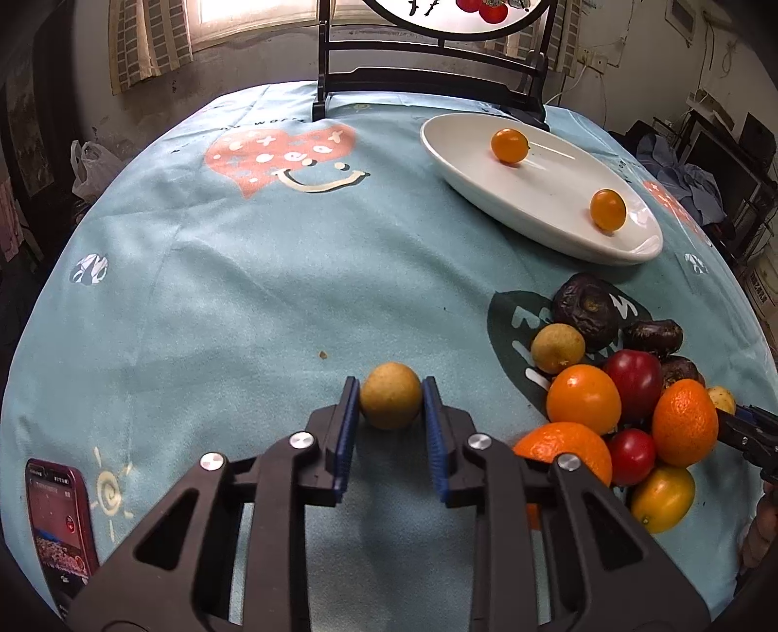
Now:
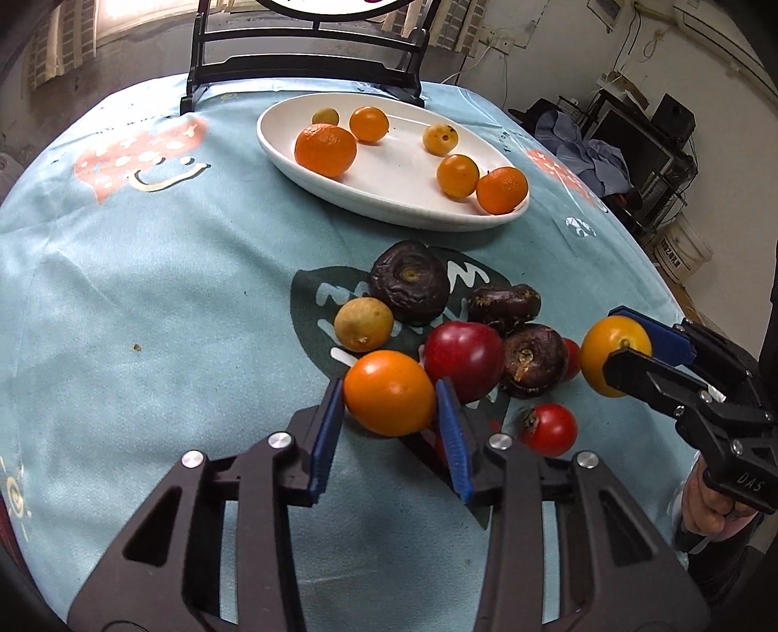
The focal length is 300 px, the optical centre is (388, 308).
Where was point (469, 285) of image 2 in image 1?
[624, 317]
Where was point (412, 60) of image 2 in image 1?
[533, 83]
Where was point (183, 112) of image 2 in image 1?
[317, 118]
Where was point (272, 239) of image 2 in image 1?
[461, 258]
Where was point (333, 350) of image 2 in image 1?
[527, 371]
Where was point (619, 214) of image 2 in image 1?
[715, 245]
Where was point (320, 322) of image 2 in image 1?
[514, 343]
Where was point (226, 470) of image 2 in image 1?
on the gripper
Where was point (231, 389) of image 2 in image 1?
hidden
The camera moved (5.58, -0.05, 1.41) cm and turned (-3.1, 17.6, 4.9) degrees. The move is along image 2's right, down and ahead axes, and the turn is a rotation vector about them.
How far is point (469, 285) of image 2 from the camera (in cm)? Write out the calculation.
Match in image 1: (624, 317)
Lens distortion: too large to triangulate
Estimated depth ≈ 19.1 cm
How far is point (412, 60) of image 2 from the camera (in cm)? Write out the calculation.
Match in image 1: (533, 83)
Lens distortion: too large to triangulate
Estimated depth ≈ 36.4 cm
